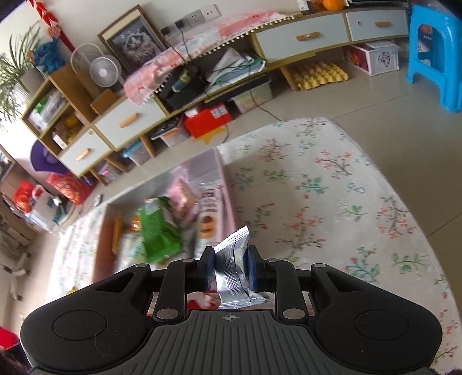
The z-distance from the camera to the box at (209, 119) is 1024 mm.
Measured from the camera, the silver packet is 118 mm away.
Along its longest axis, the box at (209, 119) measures 223 mm.
